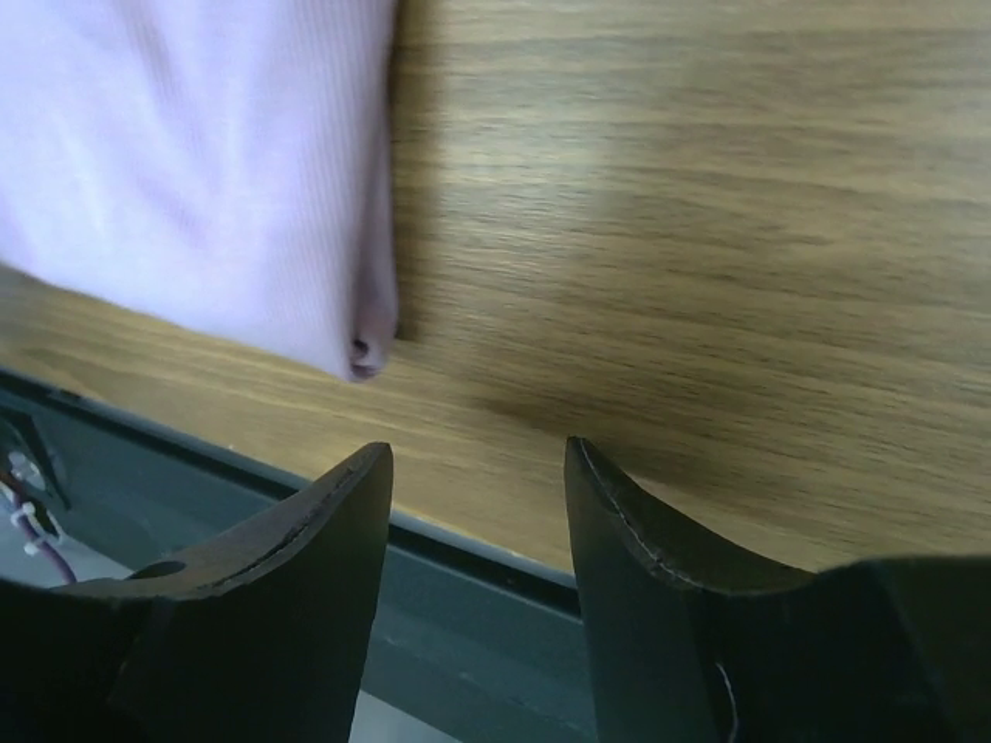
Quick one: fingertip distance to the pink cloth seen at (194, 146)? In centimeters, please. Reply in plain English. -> The gap between the jaw tips and the pink cloth seen at (194, 146) is about 9.3 cm.
